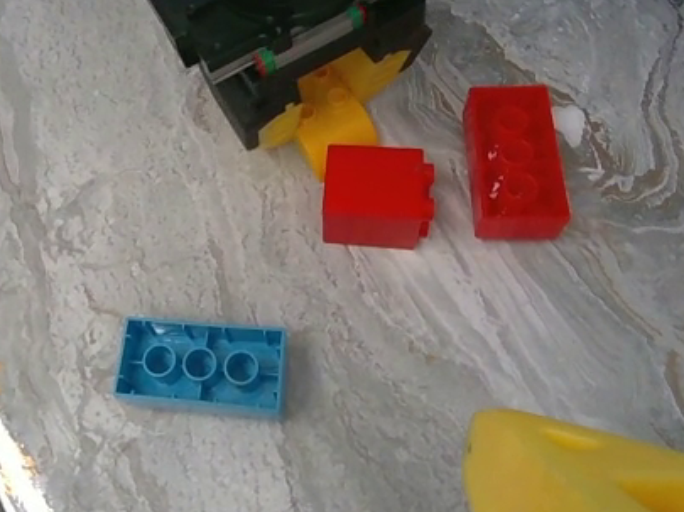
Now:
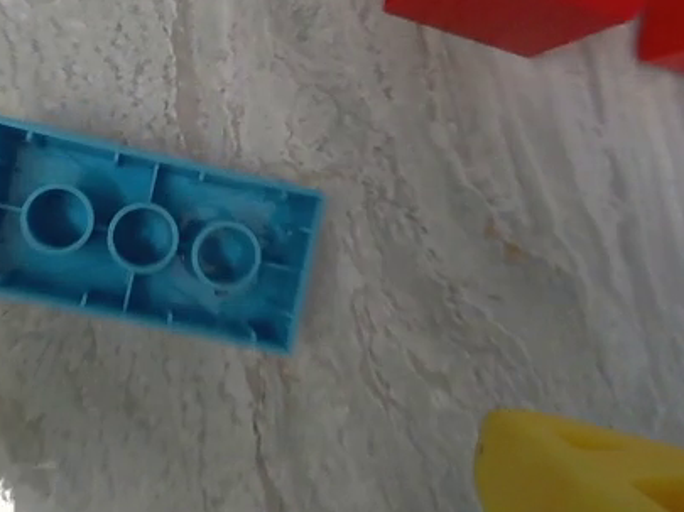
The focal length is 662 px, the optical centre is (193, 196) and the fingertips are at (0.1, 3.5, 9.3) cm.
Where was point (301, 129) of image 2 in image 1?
[288, 309]
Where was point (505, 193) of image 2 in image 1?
[417, 325]
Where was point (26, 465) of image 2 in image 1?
out of view
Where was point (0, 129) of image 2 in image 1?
[131, 322]
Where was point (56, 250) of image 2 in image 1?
[159, 374]
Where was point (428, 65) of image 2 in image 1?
[354, 264]
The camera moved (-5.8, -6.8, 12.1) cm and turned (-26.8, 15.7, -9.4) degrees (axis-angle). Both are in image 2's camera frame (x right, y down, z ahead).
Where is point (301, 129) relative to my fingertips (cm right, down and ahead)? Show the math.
Same point in image 1: (288, 309)
Lens distortion: small
Without the rotation = (288, 309) rotated by (26.8, -15.7, 9.4) degrees = (109, -9)
Parallax in x = 109 − 301 = -192 px
Pixels from centre = 109 − 193 = -84 px
Depth = (focal length × move right − pixels from centre × move ahead) ÷ parallax = (662 × (-5.8) − (-84) × 12.1) ÷ (-192) = (-3839.6 − (-1016.4)) ÷ (-192) = -2823.2 ÷ (-192) = 14.7 cm
Right of the camera = (x − centre x) × depth ÷ focal length = (301 − 193) × 14.7 ÷ 662 = 2.4 cm
Down from the camera = (y − centre y) × depth ÷ focal length = (129 − 196) × 14.7 ÷ 662 = -1.5 cm
From the fingertips = (right, down, depth) − fingertips = (2.4, -1.5, 14.7) − (0.1, 3.5, 9.3) = (2.3, -5.0, 5.4) cm
Would closing now pinch that exact spot? no
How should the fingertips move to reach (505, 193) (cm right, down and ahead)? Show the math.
Same point in image 1: (417, 325)
Lens distortion: small
Without the rotation = (417, 325) rotated by (26.8, -15.7, 9.4) degrees = (229, 29)
Parallax in x = 229 − 505 = -276 px
Pixels from centre = 229 − 193 = 36 px
Depth = (focal length × move right − pixels from centre × move ahead) ÷ parallax = (662 × (-5.8) − 36 × 12.1) ÷ (-276) = (-3839.6 − 435.6) ÷ (-276) = -4275.2 ÷ (-276) = 15.5 cm
Right of the camera = (x − centre x) × depth ÷ focal length = (505 − 193) × 15.5 ÷ 662 = 7.3 cm
Down from the camera = (y − centre y) × depth ÷ focal length = (193 − 196) × 15.5 ÷ 662 = -0.1 cm
From the fingertips = (right, down, depth) − fingertips = (7.3, -0.1, 15.5) − (0.1, 3.5, 9.3) = (7.2, -3.6, 6.2) cm
Would closing now pinch that exact spot? no
